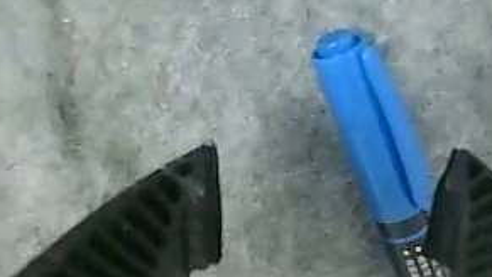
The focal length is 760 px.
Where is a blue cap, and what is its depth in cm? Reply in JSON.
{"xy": [369, 112], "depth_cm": 15.2}
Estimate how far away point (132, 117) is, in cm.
15.2
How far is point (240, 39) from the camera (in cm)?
15.2
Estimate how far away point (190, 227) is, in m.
0.12
